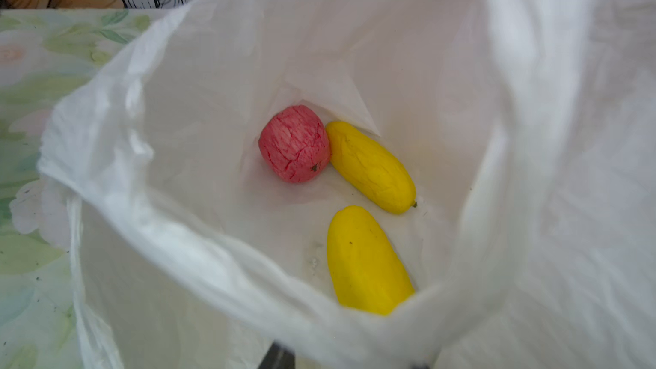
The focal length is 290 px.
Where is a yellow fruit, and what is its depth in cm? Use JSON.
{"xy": [370, 279], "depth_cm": 20.6}
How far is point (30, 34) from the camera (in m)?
0.349
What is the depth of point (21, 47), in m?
0.334
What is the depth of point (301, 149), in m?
0.262
